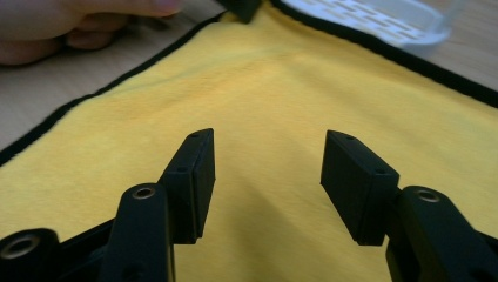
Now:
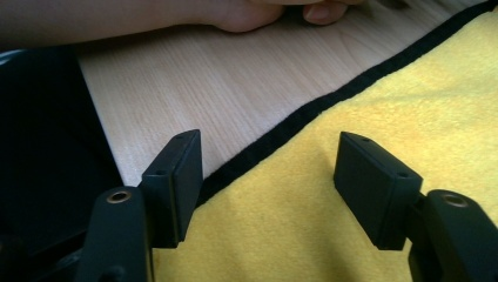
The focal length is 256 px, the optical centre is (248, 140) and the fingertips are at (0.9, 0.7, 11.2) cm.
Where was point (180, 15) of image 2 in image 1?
out of view
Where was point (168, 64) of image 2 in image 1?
out of view
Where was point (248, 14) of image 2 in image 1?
[10, 50]
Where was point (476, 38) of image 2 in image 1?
[205, 40]
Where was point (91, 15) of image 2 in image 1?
out of view
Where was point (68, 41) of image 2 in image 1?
out of view
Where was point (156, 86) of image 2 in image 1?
out of view
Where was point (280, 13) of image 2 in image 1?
[55, 45]
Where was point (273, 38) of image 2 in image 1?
[55, 65]
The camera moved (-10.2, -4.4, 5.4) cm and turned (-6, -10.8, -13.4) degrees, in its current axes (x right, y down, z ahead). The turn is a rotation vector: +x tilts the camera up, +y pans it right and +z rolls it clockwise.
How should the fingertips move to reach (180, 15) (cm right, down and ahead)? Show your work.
Match in image 1: out of view, so can't triangulate
Estimated depth ≈ 13.4 cm
Right of the camera = (x − centre x) × depth / focal length = (180 − 248) × 13.4 / 256 = -3.6 cm
Down from the camera = (y − centre y) × depth / focal length = (15 − 140) × 13.4 / 256 = -6.5 cm
From the fingertips = (right, down, depth) − fingertips = (-3.6, -6.5, 13.4) − (0.9, 0.7, 11.2) = (-4.5, -7.2, 2.2) cm
Between the fingers? no
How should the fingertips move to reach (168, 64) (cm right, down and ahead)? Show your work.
Match in image 1: out of view, so can't triangulate
Estimated depth ≈ 14.1 cm
Right of the camera = (x − centre x) × depth / focal length = (168 − 248) × 14.1 / 256 = -4.4 cm
Down from the camera = (y − centre y) × depth / focal length = (64 − 140) × 14.1 / 256 = -4.2 cm
From the fingertips = (right, down, depth) − fingertips = (-4.4, -4.2, 14.1) − (0.9, 0.7, 11.2) = (-5.3, -4.9, 2.9) cm
Between the fingers? no
